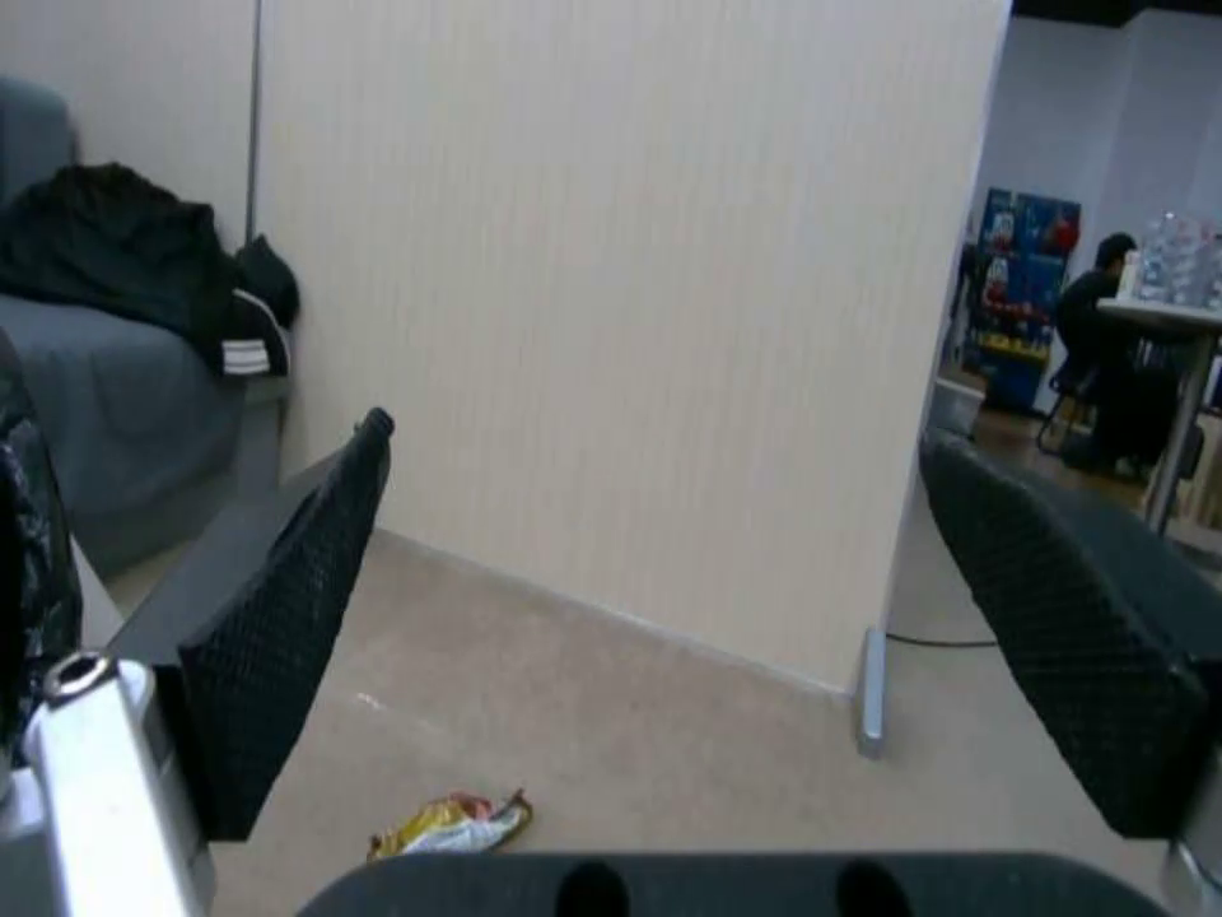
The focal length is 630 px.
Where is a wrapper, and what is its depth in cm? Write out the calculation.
Position in the image: (448, 825)
Endpoints: (393, 829), (533, 817)
Size in pixels = √((533 - 393)² + (829 - 817)²) = 141 px
Real size ≈ 15.5 cm
Depth = focal length × real size / size in pixels = 630 × 15.5 / 141 = 69.3 cm
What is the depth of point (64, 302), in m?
1.007
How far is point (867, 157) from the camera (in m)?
1.000
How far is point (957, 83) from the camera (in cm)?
95.9
